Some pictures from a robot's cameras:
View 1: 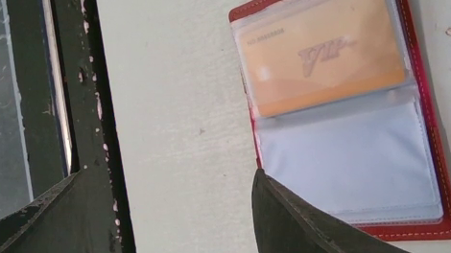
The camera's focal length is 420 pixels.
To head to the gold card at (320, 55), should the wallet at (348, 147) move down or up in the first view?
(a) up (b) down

a

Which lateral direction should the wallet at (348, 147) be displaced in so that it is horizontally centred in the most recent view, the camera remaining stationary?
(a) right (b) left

b

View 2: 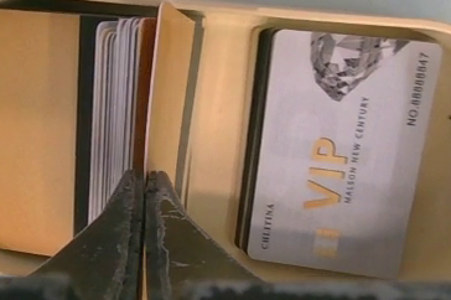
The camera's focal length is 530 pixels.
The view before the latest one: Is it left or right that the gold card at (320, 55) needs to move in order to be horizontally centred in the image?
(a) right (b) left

b

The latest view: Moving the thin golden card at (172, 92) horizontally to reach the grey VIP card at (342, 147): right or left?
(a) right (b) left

a

